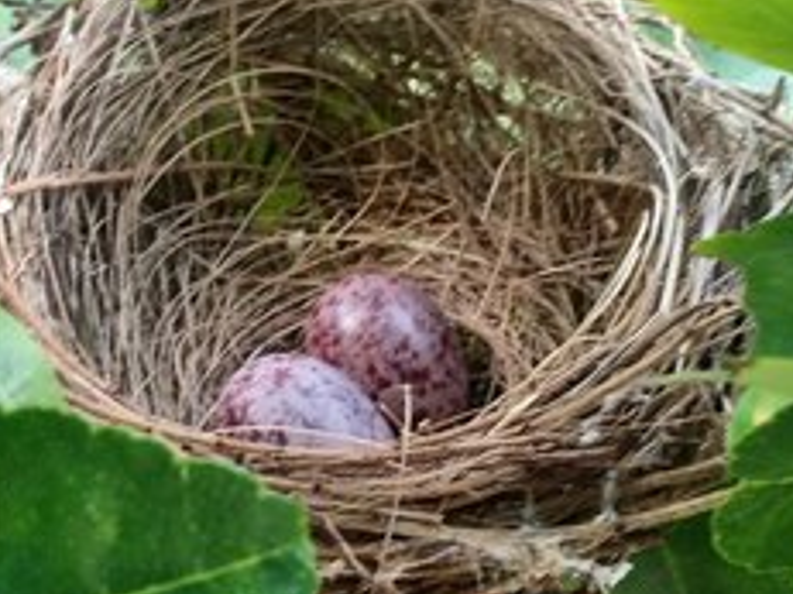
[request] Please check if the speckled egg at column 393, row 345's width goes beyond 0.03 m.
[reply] nope
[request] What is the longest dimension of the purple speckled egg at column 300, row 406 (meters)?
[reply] 0.019
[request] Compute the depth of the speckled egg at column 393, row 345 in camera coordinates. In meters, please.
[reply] 0.387
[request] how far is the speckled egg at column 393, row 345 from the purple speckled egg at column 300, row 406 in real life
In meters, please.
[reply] 0.028
